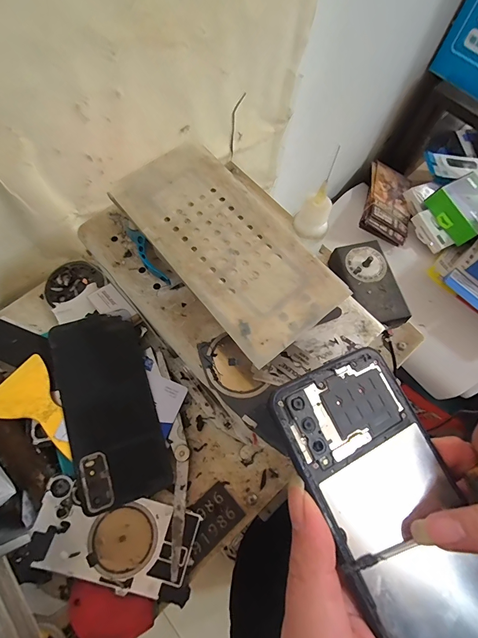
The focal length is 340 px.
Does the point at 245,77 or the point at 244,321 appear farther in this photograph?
the point at 245,77

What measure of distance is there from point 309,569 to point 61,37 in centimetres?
39.7

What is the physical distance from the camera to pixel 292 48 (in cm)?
44.8

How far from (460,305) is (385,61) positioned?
1.933 ft

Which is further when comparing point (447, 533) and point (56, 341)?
point (56, 341)

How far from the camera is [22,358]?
30.7 centimetres

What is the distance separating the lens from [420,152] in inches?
35.74

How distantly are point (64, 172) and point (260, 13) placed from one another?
27.7 cm

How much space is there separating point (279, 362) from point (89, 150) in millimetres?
300

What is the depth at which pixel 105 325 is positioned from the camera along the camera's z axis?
0.31 m

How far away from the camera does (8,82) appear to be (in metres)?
0.27

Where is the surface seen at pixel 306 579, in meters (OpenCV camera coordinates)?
(0.027, 0.104, 0.135)

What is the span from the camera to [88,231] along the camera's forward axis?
29.0 centimetres

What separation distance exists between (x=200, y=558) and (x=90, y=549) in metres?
0.09

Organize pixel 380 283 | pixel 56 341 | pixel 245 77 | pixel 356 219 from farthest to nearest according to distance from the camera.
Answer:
pixel 356 219 > pixel 245 77 > pixel 380 283 > pixel 56 341

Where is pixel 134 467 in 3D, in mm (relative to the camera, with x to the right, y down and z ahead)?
(-87, 123, 280)

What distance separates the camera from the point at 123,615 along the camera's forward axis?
0.835 feet

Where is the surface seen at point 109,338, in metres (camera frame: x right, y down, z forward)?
(-0.117, 0.017, 0.305)

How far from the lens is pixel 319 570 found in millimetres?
136

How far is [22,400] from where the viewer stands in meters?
0.28

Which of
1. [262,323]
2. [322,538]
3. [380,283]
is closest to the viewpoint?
[322,538]

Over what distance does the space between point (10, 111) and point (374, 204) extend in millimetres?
774

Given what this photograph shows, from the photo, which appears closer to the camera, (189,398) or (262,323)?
(262,323)
